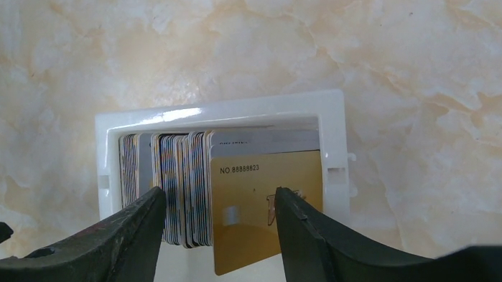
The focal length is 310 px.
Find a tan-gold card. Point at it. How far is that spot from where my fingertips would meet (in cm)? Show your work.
Where the fingertips would meet: pixel (221, 192), depth ≈ 14.9 cm
Tan-gold card: pixel (248, 176), depth ≈ 15.1 cm
Forward = object depth - fingertip depth = 15.1 - 14.9 = 0.2 cm
Right of the fingertips ≈ 1.3 cm
Down from the fingertips ≈ -0.7 cm
Distance = √(forward² + right² + down²) = √(0.2² + 1.3² + (-0.7)²) = 1.5 cm
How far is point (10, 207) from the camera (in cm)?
27.9
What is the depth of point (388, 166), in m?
0.189
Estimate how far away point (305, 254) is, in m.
0.096
